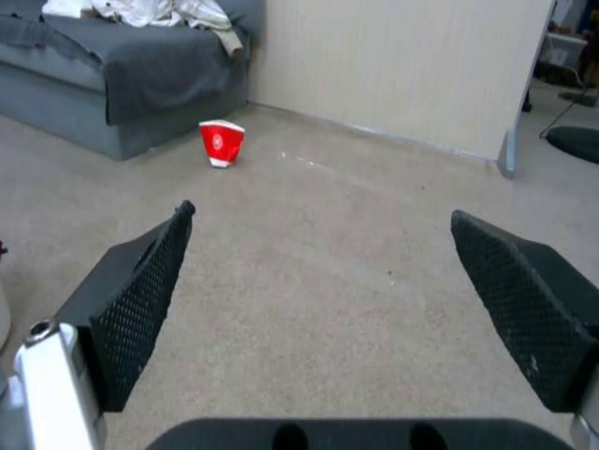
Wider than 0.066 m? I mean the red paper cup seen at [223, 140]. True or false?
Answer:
True
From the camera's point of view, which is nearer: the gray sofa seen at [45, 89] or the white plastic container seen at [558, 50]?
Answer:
The gray sofa is in front.
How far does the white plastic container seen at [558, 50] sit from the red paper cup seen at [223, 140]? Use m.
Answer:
It comes to 3.391 m.
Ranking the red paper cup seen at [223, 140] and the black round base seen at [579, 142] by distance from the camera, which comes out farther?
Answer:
My answer is the black round base.
